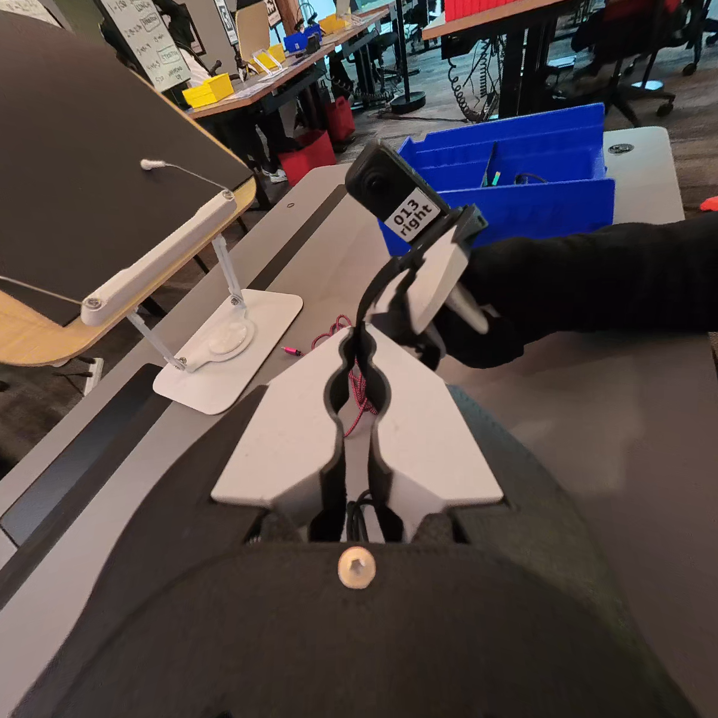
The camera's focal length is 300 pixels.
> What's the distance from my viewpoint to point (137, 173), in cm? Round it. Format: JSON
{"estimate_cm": 34}
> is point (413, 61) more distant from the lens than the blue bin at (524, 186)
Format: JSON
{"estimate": true}
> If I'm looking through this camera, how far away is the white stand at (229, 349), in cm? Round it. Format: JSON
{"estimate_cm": 45}
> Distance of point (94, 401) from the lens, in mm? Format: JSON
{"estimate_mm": 475}
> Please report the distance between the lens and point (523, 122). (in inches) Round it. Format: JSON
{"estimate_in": 18}
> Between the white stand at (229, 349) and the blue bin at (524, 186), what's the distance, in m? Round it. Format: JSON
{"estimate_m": 0.43}
